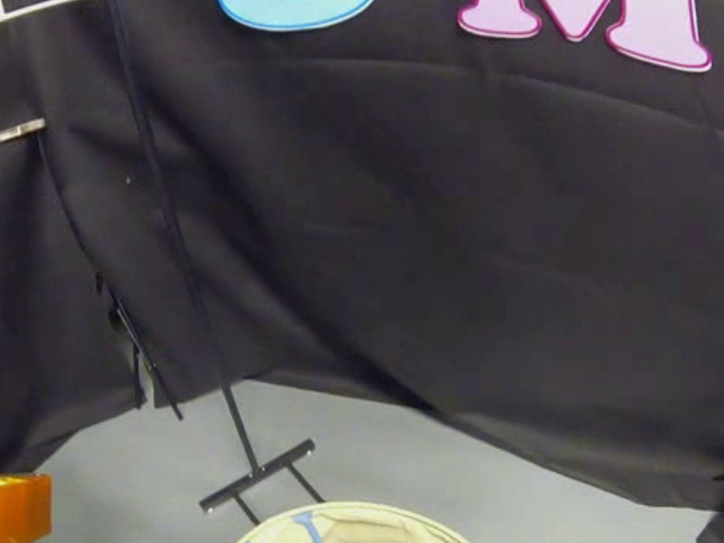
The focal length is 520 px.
Question: How far are the surface at column 605, row 430 and the surface at column 391, row 32 from each other? Use a full sentence.
Answer: The estimated distance from the surface at column 391, row 32 to the surface at column 605, row 430 is 895 millimeters.

Question: camera to the surface at column 189, row 372 distance pls
Use a full sentence.
Answer: From the viewpoint of this photo, the surface at column 189, row 372 is 1257 millimeters away.

Question: The surface at column 87, row 159 nearer to the lens than the surface at column 391, row 32? Answer yes or no.
Answer: no

Question: Q: distance between the surface at column 154, row 418 and the surface at column 189, row 372? Use a full sentence.
Answer: Between the surface at column 154, row 418 and the surface at column 189, row 372, the distance is 201 millimeters.

Question: Which of these two is further from the camera: the surface at column 135, row 462, the surface at column 605, row 430? Use a full sentence.
Answer: Out of the surface at column 135, row 462 and the surface at column 605, row 430, the one further from the camera is the surface at column 135, row 462.

Question: How far does the camera sit from the surface at column 118, row 234? Use a full sentence.
Answer: The distance from the camera to the surface at column 118, row 234 is 1008 millimeters.

Question: Quick one: depth of the surface at column 154, row 418? Use a full sentence.
Answer: The surface at column 154, row 418 appears at a camera distance of 1271 millimeters.

Question: Measure how far the surface at column 118, row 234 and the surface at column 87, row 159 are from each other. Use a full sentence.
Answer: distance from the surface at column 118, row 234 to the surface at column 87, row 159 is roughly 206 millimeters

